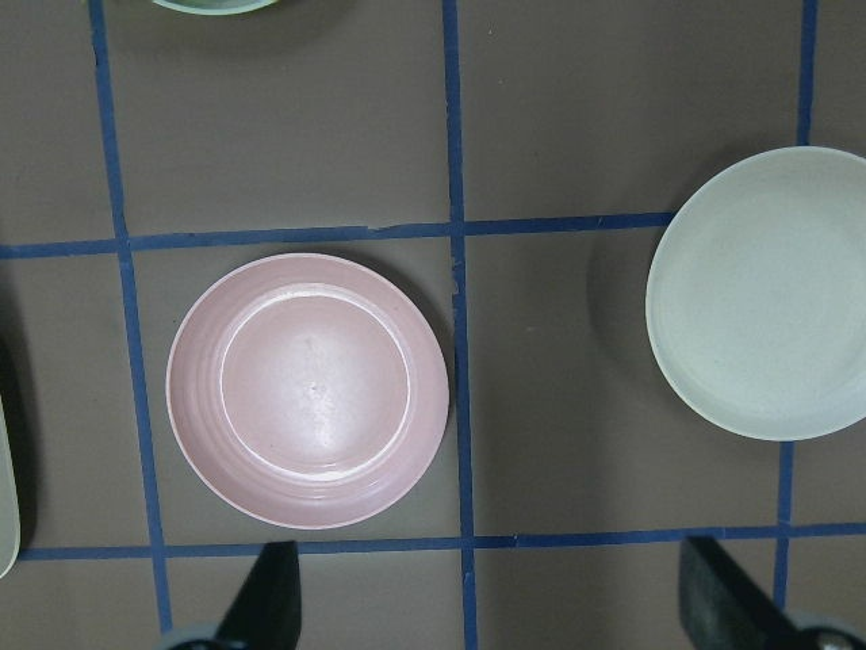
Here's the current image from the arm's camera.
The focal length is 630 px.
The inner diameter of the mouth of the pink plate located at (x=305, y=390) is 7.7in.
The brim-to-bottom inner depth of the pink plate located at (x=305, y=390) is 0.6in.
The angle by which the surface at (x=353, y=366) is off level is 0°.
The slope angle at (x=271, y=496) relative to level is 29°.
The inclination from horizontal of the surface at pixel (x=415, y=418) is 20°.
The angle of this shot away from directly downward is 9°.
